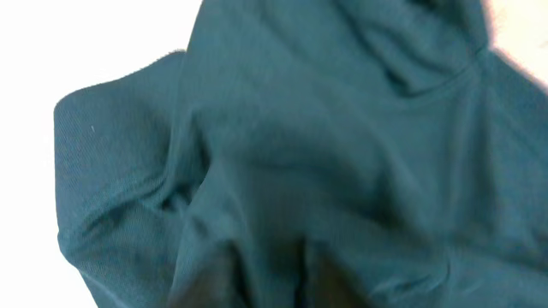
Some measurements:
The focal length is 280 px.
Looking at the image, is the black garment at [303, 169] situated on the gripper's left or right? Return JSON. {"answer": "right"}
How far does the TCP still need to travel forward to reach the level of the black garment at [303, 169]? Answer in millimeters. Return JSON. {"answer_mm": 81}
